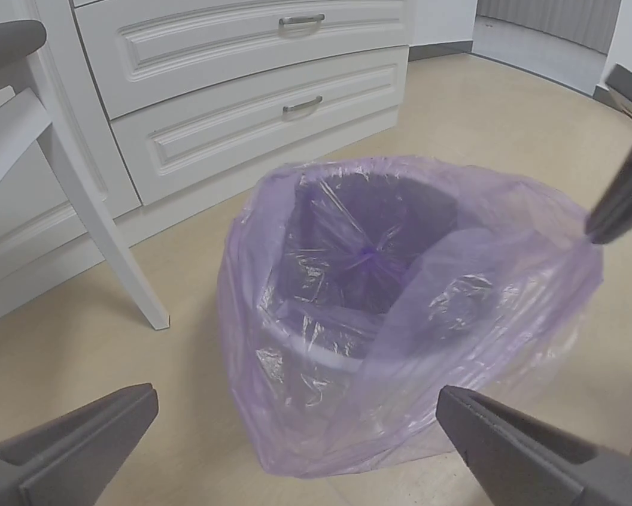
shallower of the surface at [274, 78] and the surface at [547, 101] = surface at [274, 78]
shallower of the surface at [289, 147] and the surface at [94, 33] = surface at [94, 33]
the surface at [179, 317] camera range (m) = 0.475
the surface at [181, 361] distance to camera (m) = 0.424
the surface at [373, 13] depth (m) = 0.612
